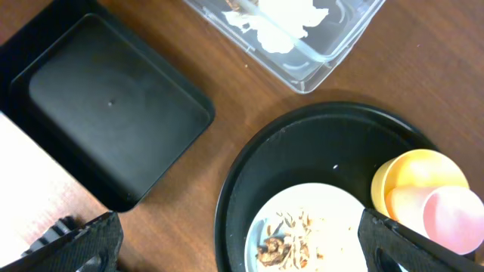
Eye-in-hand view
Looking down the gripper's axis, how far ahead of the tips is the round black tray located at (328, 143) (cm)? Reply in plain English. Measured along the approach axis, the fingertips are short of the round black tray located at (328, 143) by 25 centimetres.
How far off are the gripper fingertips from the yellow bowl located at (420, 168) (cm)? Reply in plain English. Measured from the fingertips, the yellow bowl located at (420, 168) is 35 centimetres away.
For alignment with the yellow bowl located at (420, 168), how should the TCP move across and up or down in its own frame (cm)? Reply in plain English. The alignment correction needed for the yellow bowl located at (420, 168) in the tool frame is 25 centimetres to the right and 12 centimetres down.
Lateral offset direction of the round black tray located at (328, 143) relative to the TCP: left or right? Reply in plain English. The lateral correction needed for the round black tray located at (328, 143) is to the right.
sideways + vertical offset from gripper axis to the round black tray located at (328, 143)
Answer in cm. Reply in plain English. The alignment correction needed for the round black tray located at (328, 143) in the tool frame is 13 centimetres to the right and 10 centimetres down.
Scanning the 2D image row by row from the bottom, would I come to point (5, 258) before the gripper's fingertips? Yes.
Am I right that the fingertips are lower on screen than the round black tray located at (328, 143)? Yes.
